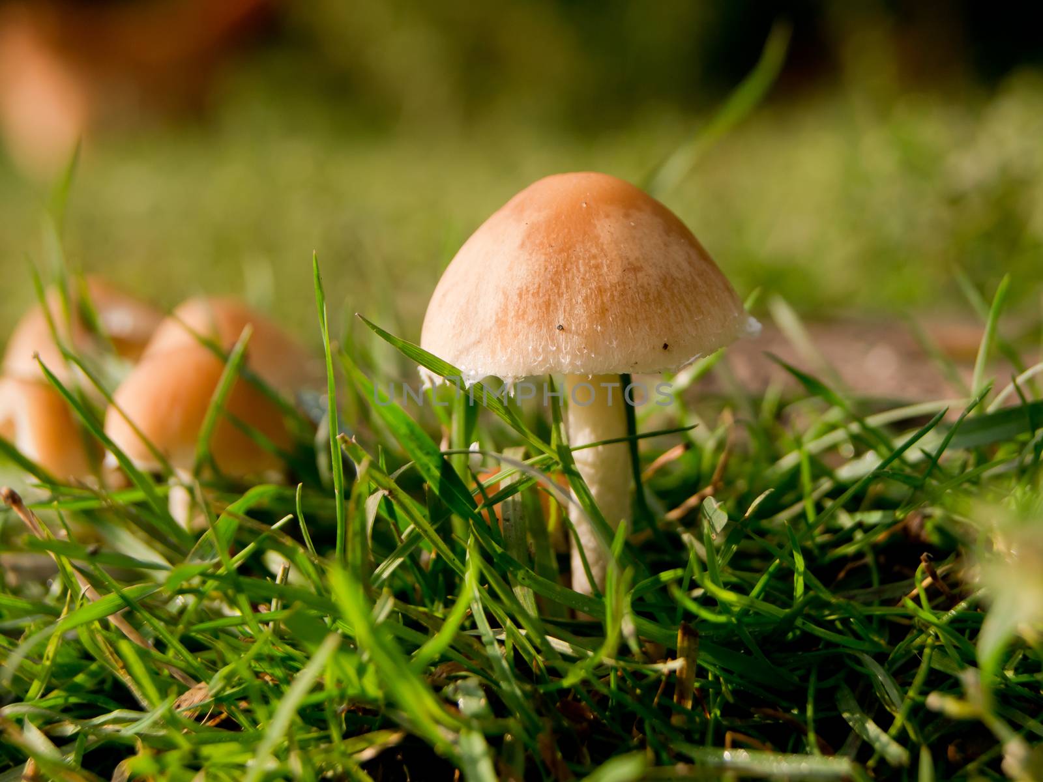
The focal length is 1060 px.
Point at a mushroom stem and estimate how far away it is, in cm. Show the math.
Position in the image: (597, 466)
Edges: (588, 593), (599, 375)
Size in pixels = √((599 - 588)² + (593 - 375)²) = 218 px
Actual size ≈ 2.8 cm
Depth = focal length × actual size / size in pixels = 1060 × 2.8 / 218 = 13.6 cm
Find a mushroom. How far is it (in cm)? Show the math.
Position in the image: (583, 314)
Edges: (564, 176), (602, 586)
Size in pixels = √((602 - 564)² + (586 - 176)²) = 412 px
Actual size ≈ 4.7 cm
Depth = focal length × actual size / size in pixels = 1060 × 4.7 / 412 = 12.1 cm
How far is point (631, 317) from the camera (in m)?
0.119
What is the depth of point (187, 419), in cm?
16.3
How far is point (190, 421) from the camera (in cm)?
16.3
